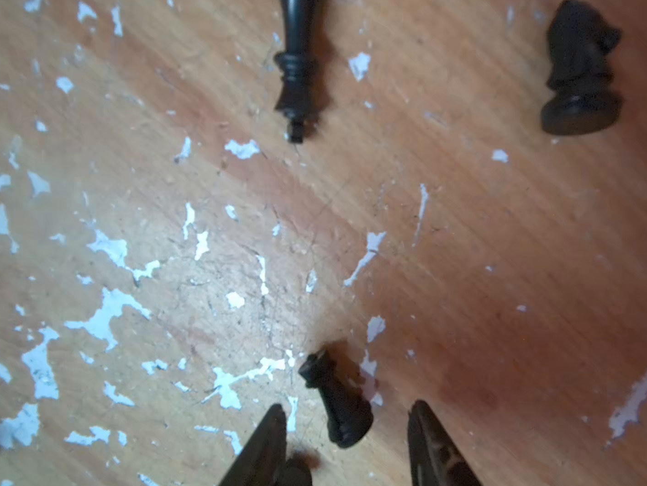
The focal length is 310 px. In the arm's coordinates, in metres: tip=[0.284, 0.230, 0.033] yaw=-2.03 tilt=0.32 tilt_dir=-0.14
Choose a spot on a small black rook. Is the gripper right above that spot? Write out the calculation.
Small black rook: pixel (338, 405)
Spot straight below the gripper: (354, 399)
Error right in the image ≈ -0.005 m
Error up in the image ≈ -0.001 m
Image right, in the arm's axes = (cos(yaw), sin(yaw)) = (cos(-2.03), sin(-2.03)) = (-0.443, -0.896)
Image up, in the arm's axes = (-sin(yaw), cos(yaw)) = (0.896, -0.443)
Move = error right * image right + error up * image up = -0.005 * (-0.443, -0.896) + (-0.001) * (0.896, -0.443) = (0.001, 0.005) m
Goal = tip + move = (0.284, 0.230) + (0.001, 0.005) = (0.285, 0.235) m
Length of the move = sqrt(0.001^2 + 0.005^2) = 0.005 m
Lined up (within 0.02 m)? 0.005 < 0.02, so yes
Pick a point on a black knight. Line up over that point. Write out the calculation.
Black knight: pixel (582, 72)
Spot straight below the gripper: (354, 399)
Error right in the image ≈ 0.059 m
Error up in the image ≈ 0.094 m
Image right, in the arm's axes = (cos(yaw), sin(yaw)) = (cos(-2.03), sin(-2.03)) = (-0.443, -0.896)
Image up, in the arm's axes = (-sin(yaw), cos(yaw)) = (0.896, -0.443)
Move = error right * image right + error up * image up = 0.059 * (-0.443, -0.896) + 0.094 * (0.896, -0.443) = (0.058, -0.095) m
Goal = tip + move = (0.284, 0.230) + (0.058, -0.095) = (0.342, 0.135) m
Length of the move = sqrt(0.058^2 + (-0.095)^2) = 0.111 m
Lined up already (within 0.02 m)? 0.111 >= 0.02, so no
